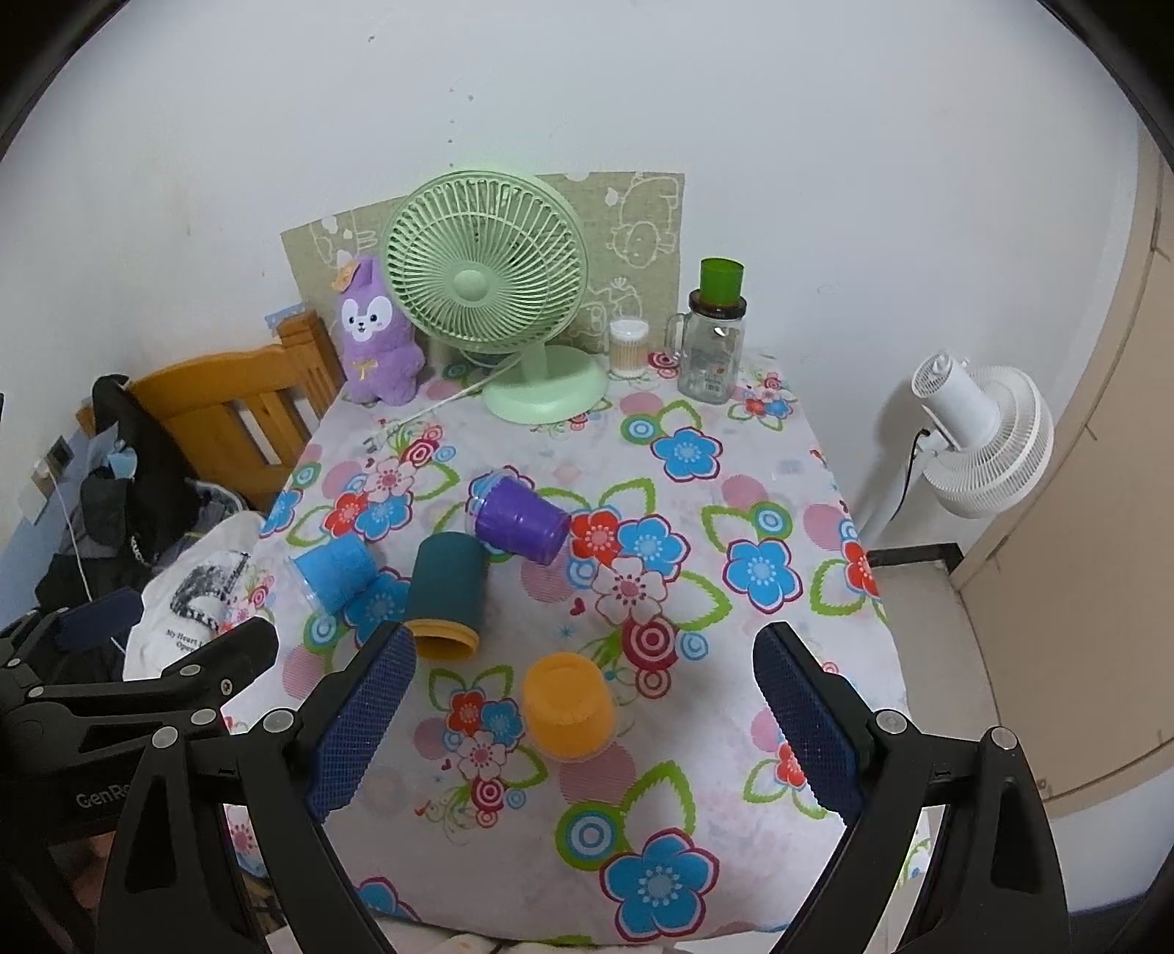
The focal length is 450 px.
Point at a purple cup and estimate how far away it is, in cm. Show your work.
Position in the image: (511, 518)
Edges: (478, 494), (559, 551)
Apparent size = sqrt((559 - 478)^2 + (551 - 494)^2) = 99 px
Real size: about 9.0 cm
Distance from the camera = focal length * real size / apparent size = 450 * 9.0 / 99 = 40.9 cm
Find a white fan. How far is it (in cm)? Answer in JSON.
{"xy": [955, 395], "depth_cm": 50.1}
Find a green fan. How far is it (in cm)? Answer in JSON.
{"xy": [483, 253], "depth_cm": 36.4}
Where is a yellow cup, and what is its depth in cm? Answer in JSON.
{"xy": [569, 707], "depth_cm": 26.6}
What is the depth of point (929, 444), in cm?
59.2
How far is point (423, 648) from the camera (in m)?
0.371
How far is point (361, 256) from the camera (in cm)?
54.1
